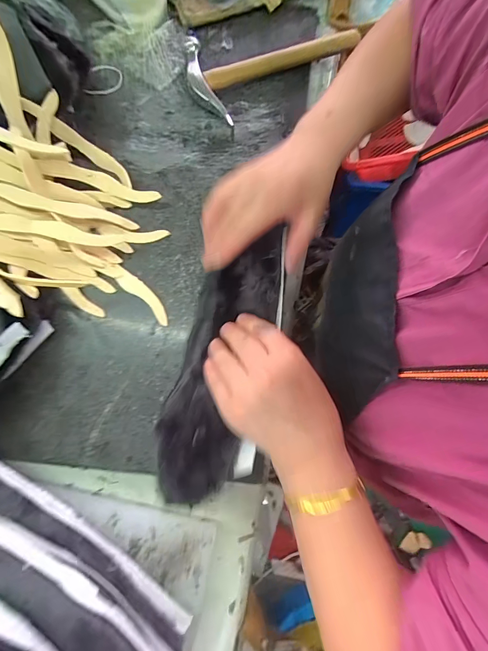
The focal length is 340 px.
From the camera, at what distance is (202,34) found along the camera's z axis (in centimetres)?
47.8

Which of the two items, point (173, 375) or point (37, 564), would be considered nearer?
point (37, 564)

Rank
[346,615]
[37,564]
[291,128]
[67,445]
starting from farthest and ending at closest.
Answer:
[291,128] → [67,445] → [37,564] → [346,615]

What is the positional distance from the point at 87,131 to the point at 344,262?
364mm

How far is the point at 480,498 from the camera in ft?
0.632

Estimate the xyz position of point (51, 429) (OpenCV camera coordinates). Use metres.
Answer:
(-0.210, 0.113, 0.372)

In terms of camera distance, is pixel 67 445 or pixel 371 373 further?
pixel 67 445

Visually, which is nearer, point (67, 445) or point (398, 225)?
point (398, 225)

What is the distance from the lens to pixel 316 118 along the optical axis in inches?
12.42

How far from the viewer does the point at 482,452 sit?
0.196m

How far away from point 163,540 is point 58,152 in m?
0.420

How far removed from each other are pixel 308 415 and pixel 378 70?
335 mm

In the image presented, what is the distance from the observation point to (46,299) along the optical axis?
15.14 inches

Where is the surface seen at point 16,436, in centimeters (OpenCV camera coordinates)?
(-24.9, 12.1, 37.3)

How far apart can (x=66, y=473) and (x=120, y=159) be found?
38.4cm

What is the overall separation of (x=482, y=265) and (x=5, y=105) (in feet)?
1.515

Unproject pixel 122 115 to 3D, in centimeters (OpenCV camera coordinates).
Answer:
(-16.1, -27.7, 45.1)

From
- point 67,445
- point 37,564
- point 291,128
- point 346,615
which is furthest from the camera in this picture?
point 291,128

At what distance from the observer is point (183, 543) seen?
0.336 metres

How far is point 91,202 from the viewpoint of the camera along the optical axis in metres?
0.403

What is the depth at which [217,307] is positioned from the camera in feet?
1.136

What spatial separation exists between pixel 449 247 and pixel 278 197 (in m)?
0.137

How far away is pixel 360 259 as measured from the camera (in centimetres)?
31.3
